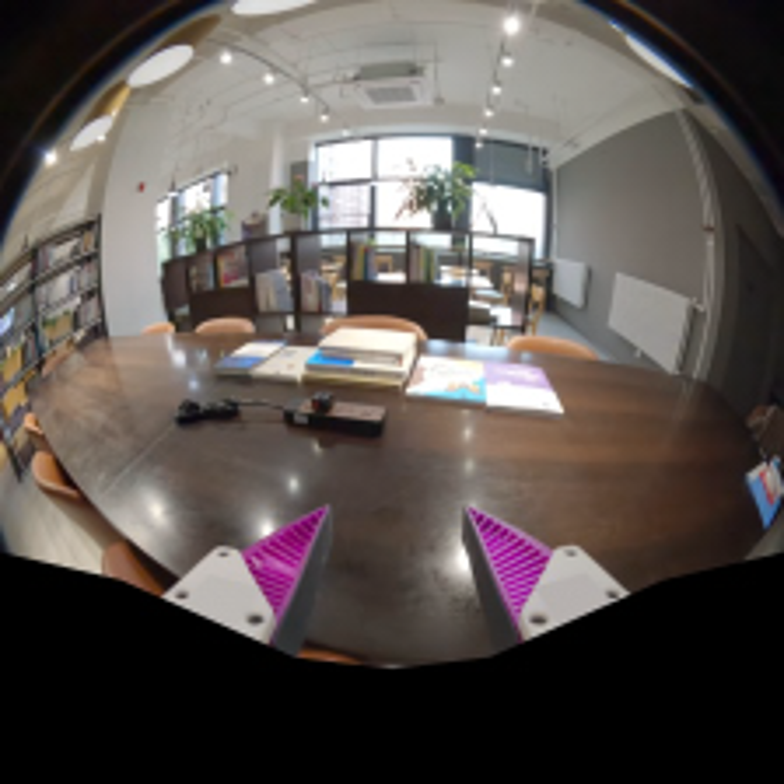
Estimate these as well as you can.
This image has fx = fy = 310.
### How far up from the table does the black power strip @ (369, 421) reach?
3.1 cm

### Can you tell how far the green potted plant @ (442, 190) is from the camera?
163.5 cm

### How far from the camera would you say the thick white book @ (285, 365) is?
86.4 cm

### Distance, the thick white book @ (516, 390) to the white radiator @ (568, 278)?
496.1 cm

